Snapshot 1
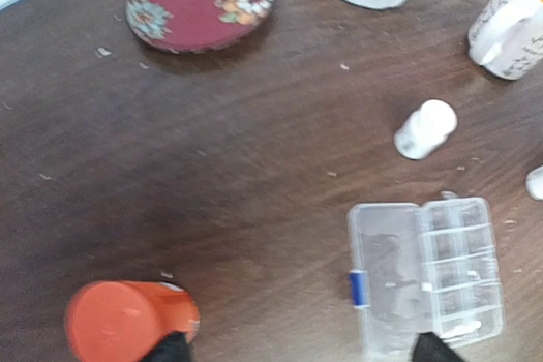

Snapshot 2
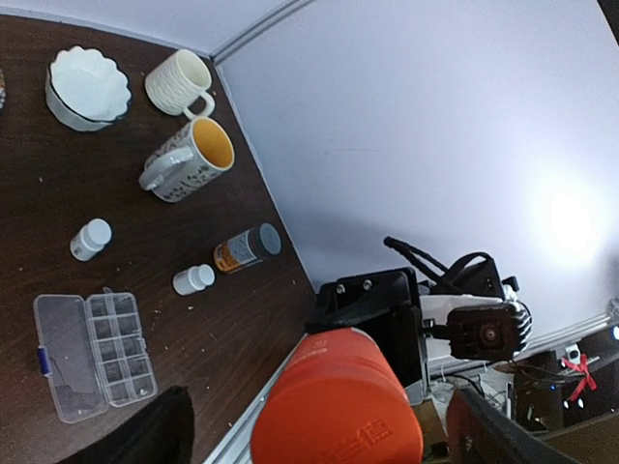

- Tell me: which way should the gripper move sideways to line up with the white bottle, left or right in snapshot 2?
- left
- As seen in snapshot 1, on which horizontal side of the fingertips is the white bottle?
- right
